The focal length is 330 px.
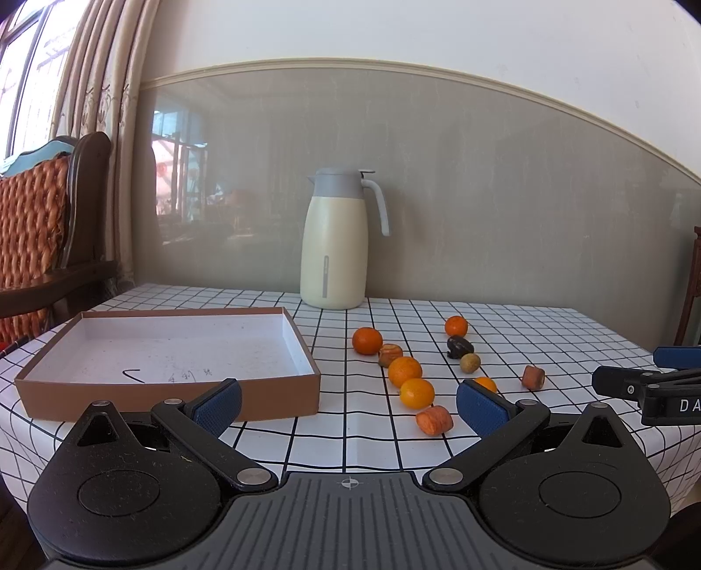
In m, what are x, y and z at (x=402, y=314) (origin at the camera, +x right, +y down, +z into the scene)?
(0.102, 0.022, 0.636)

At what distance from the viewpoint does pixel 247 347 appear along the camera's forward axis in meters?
0.437

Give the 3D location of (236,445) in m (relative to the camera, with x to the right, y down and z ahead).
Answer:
(-0.099, 0.123, 0.254)

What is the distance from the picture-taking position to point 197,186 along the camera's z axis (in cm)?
70.5

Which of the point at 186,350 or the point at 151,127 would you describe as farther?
the point at 151,127

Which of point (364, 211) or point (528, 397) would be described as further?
point (364, 211)

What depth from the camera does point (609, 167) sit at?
2.213 ft

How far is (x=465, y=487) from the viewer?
57 mm

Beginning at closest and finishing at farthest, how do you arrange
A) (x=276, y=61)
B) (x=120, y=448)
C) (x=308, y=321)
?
1. (x=120, y=448)
2. (x=308, y=321)
3. (x=276, y=61)

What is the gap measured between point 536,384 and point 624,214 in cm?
79.0

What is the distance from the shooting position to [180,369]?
358mm

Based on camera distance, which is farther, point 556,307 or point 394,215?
point 556,307

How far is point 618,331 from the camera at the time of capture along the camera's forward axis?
0.811 metres

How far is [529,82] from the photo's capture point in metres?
0.636

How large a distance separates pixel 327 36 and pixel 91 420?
88.7cm

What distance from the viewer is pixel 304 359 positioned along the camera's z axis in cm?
34.8

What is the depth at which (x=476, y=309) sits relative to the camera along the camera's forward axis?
2.302ft

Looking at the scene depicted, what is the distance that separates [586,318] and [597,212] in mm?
316

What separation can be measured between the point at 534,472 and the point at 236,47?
0.957m

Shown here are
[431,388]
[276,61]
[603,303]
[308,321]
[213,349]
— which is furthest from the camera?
[603,303]

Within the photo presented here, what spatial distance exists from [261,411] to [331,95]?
0.685 metres

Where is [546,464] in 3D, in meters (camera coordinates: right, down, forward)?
(0.044, 0.036, 0.058)

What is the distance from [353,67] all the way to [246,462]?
0.816m
